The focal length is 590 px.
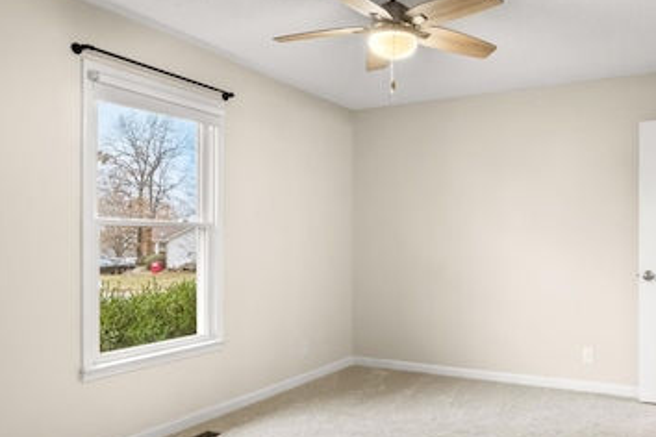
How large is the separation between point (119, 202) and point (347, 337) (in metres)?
2.83

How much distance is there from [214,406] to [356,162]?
9.06ft

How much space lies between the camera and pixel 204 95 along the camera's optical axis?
4199mm

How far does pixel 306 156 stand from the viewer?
5.29 meters

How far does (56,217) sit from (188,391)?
147 cm

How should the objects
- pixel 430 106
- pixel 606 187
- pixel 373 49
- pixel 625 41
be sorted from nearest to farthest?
1. pixel 373 49
2. pixel 625 41
3. pixel 606 187
4. pixel 430 106

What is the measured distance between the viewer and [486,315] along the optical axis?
515 centimetres

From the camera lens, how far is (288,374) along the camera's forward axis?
197 inches

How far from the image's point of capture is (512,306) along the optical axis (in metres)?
5.02

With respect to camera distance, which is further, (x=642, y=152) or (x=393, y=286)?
(x=393, y=286)

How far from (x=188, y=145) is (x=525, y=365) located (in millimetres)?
3286

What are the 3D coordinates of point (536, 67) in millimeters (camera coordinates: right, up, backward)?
(1596, 1151, -4365)

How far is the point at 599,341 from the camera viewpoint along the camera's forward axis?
457 cm

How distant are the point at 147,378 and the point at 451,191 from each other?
3025 millimetres

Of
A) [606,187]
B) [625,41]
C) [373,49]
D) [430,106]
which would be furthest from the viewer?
[430,106]

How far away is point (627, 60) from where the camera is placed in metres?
4.13

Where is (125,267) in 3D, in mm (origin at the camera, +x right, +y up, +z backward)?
(-1240, -309, -3809)

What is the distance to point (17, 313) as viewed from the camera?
3132 mm

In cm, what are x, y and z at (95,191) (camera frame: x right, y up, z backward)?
(-131, 15, -353)

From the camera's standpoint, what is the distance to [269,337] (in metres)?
4.79

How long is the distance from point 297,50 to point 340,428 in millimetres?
2590

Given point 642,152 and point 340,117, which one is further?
point 340,117

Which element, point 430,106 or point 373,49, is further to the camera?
point 430,106
